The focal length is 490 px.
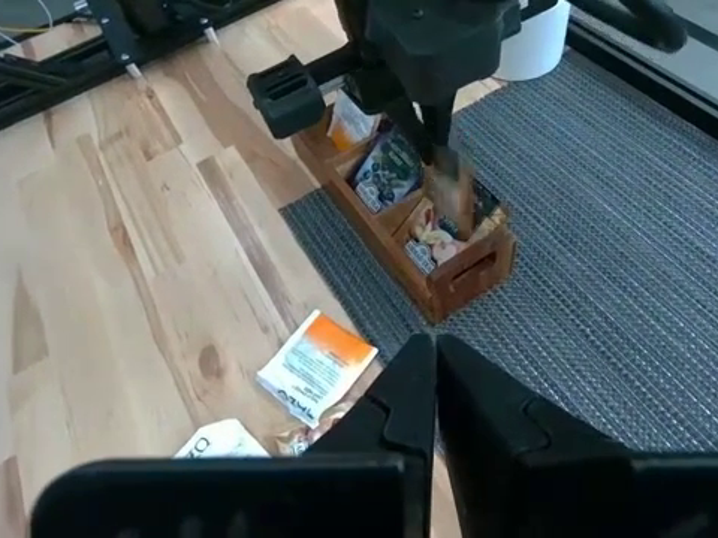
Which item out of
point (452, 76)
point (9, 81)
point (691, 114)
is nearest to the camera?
point (452, 76)

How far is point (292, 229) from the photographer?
44.8 cm

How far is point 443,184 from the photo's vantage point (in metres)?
0.336

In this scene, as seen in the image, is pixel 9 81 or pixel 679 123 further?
pixel 9 81

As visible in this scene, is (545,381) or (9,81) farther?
(9,81)

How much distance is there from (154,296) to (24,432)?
13.8 centimetres

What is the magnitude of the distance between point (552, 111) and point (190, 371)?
40.5 cm

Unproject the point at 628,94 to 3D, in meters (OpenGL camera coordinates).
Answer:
(0.265, 0.171, -0.457)

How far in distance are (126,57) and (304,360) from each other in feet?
1.571

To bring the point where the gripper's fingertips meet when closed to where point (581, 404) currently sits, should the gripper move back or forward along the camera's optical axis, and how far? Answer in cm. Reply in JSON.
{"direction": "forward", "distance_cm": 21.1}

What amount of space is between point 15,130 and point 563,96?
0.631 metres

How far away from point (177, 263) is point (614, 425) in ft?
1.239

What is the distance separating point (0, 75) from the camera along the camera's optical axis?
583 mm

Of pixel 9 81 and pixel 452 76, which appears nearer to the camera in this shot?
pixel 452 76

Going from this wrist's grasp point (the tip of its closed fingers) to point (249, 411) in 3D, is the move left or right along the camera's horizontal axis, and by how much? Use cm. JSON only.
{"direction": "left", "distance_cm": 9.8}

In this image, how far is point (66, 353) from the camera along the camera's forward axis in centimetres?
42.3

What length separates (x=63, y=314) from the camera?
44.6 cm

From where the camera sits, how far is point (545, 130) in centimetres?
45.4

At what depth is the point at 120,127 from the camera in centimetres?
57.7

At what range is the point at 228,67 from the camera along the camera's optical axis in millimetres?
601

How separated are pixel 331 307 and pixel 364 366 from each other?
6.0 centimetres

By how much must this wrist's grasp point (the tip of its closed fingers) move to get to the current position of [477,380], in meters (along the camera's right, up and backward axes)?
(0.001, 0.001, 0.029)

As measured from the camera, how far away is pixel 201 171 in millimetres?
512

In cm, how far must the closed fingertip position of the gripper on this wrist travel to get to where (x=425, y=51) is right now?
14.8

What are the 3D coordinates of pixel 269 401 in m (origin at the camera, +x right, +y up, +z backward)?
(-0.065, -0.098, -0.365)

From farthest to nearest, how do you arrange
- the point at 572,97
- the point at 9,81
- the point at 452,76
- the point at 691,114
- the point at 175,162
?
the point at 9,81 > the point at 175,162 > the point at 572,97 > the point at 691,114 > the point at 452,76

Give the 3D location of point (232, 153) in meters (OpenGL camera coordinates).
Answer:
(-0.131, 0.121, -0.519)
